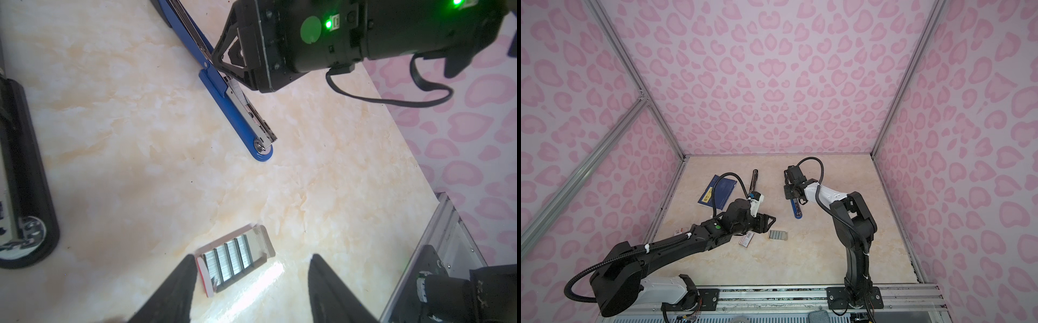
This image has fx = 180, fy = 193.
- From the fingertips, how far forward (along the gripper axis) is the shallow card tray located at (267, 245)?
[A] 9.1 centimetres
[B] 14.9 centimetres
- A
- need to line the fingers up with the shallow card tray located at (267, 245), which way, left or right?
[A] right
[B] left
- A
